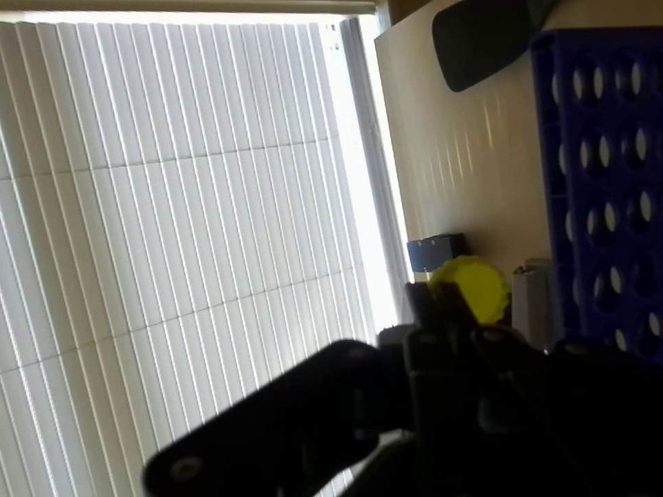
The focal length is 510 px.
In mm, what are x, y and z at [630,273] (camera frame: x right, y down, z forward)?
(159, 13, 266)

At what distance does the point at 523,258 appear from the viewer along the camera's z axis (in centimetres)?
58.7

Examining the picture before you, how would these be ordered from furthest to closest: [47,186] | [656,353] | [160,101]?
[160,101] → [47,186] → [656,353]

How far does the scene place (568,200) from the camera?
9.74 inches

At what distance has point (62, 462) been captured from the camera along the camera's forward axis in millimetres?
628

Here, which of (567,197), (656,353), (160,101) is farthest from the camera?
(160,101)

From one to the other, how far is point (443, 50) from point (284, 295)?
0.396m

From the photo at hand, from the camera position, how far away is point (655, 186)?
26.9 centimetres

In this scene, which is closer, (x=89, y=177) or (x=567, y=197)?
(x=567, y=197)

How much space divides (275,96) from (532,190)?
1.270ft

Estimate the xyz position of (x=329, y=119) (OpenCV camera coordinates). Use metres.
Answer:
(-0.002, -0.198, 0.776)

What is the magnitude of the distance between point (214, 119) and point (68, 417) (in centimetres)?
42.5

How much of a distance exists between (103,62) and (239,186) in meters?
0.225

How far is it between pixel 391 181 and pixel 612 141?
1.797 feet

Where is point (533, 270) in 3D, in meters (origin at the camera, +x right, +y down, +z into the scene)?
(0.224, 0.024, 0.555)

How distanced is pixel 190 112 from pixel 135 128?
0.074m

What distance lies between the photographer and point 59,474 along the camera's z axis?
62.6 cm

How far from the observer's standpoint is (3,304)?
0.596m

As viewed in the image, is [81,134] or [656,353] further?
[81,134]

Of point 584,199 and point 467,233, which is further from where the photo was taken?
point 467,233

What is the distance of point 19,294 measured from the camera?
0.603 metres

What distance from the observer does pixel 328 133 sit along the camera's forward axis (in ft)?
2.544

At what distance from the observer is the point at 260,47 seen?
2.381 ft
